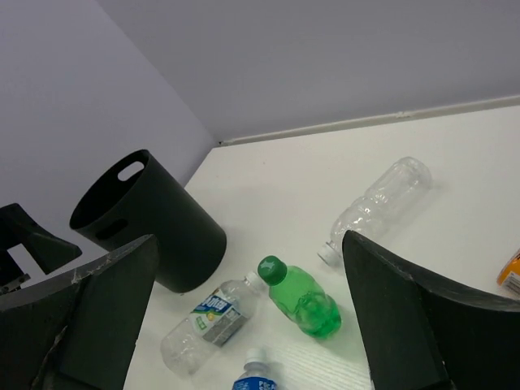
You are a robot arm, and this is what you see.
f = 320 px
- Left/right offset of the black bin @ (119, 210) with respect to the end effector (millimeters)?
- left: 221 millimeters
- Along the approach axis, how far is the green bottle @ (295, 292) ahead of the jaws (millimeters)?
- around 74 millimeters
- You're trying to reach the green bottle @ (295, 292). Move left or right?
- right
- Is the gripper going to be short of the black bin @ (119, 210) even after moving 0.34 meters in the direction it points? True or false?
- false
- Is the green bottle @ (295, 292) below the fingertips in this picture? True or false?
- true
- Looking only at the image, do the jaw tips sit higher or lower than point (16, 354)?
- higher
